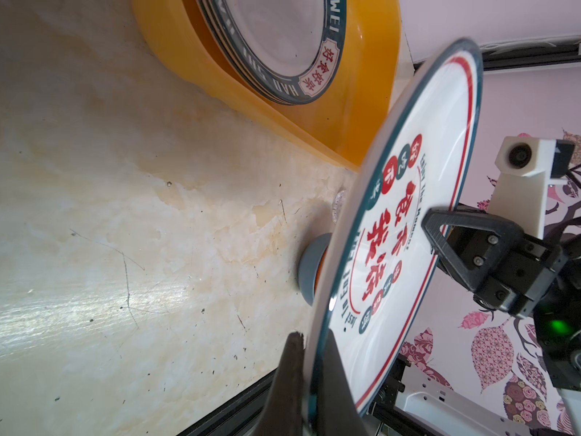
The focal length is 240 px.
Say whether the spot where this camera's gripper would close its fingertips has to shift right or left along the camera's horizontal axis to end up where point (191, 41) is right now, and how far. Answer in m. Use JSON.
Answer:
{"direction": "left", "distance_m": 0.056}

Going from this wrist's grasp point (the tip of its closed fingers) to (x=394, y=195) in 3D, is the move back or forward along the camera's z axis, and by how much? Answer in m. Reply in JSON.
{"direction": "forward", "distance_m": 0.031}

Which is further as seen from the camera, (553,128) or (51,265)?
(553,128)

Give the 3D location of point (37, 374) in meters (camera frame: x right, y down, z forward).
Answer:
(-0.156, 0.090, 0.165)

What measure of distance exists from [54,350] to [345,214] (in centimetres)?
21.0

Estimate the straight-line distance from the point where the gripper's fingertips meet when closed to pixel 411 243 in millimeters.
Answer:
127

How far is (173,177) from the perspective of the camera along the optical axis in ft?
0.674

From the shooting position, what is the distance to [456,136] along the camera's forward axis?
15.1 centimetres

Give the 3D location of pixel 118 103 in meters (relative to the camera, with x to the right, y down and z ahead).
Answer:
(-0.114, -0.072, 0.167)

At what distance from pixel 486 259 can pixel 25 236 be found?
12.73 inches

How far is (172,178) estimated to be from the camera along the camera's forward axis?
0.205 meters

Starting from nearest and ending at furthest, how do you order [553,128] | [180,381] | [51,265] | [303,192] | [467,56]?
[467,56] < [51,265] < [180,381] < [303,192] < [553,128]

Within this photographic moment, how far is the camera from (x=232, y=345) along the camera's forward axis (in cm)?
29.9

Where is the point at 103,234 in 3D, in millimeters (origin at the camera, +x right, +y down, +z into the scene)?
(-127, 10, 176)

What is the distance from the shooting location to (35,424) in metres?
0.170

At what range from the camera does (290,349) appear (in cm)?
8.3

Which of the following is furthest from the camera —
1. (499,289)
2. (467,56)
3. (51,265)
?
(499,289)

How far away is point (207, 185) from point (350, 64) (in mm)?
317

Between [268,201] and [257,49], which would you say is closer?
[257,49]

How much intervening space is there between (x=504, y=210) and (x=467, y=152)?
9.5 centimetres

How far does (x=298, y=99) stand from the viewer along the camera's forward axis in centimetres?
24.3

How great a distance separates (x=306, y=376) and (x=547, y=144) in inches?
10.10

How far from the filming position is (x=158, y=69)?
181mm

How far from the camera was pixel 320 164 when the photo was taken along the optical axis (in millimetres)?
382

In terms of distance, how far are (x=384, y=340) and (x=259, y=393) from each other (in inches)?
9.97

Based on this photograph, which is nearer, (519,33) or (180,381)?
(180,381)

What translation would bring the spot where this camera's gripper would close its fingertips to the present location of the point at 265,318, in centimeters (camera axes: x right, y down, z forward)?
(-3.8, 8.1, 24.6)
